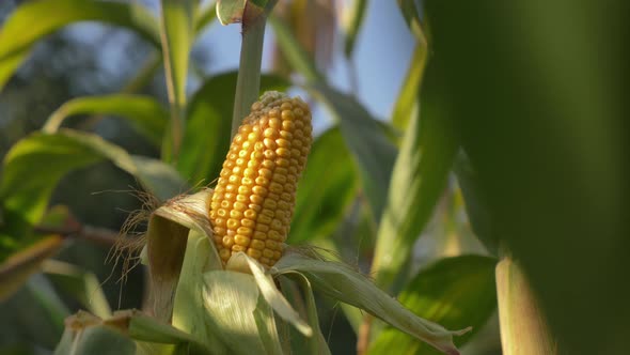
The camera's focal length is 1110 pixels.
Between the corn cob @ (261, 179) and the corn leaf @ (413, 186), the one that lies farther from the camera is the corn leaf.
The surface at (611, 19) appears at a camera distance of 34cm.
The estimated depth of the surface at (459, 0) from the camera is 35cm.
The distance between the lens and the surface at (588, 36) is 35cm.
